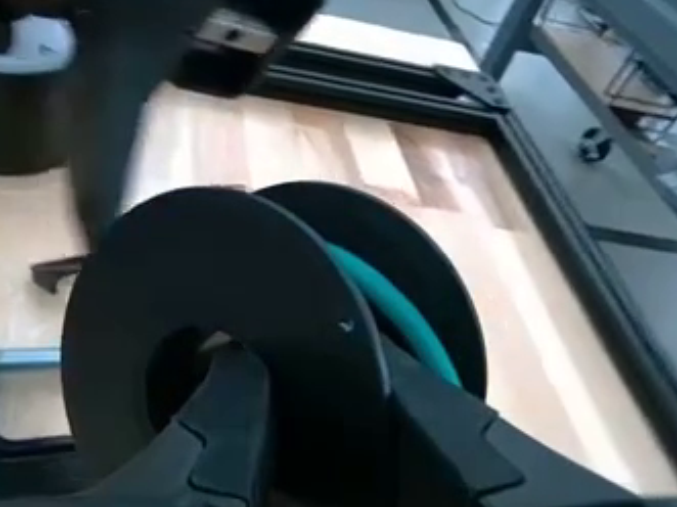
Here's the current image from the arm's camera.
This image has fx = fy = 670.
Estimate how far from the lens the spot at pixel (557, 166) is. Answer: 2440 millimeters
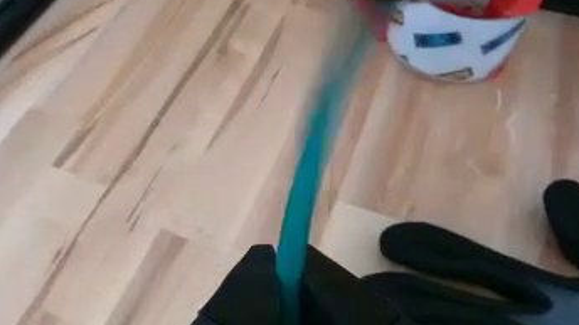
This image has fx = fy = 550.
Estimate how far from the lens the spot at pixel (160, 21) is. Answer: 422 millimeters
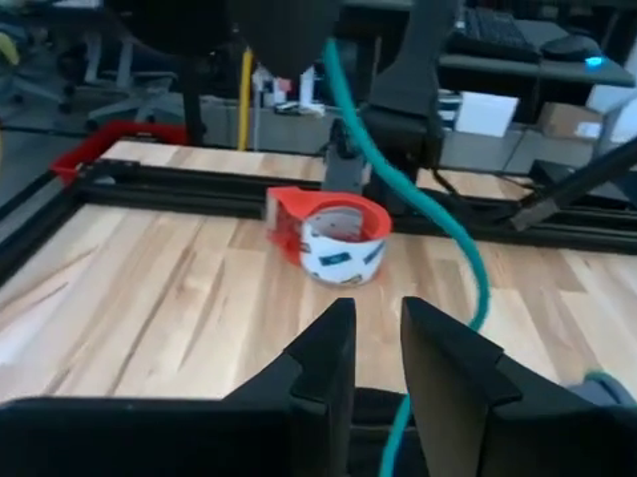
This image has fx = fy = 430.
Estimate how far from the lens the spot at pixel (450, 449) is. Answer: 69 millimeters
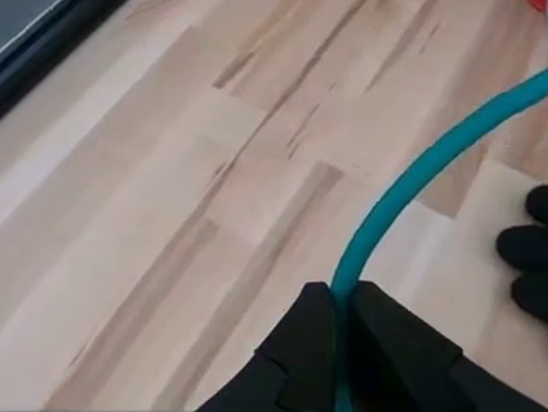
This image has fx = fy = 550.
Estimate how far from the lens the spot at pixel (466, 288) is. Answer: 298 millimeters
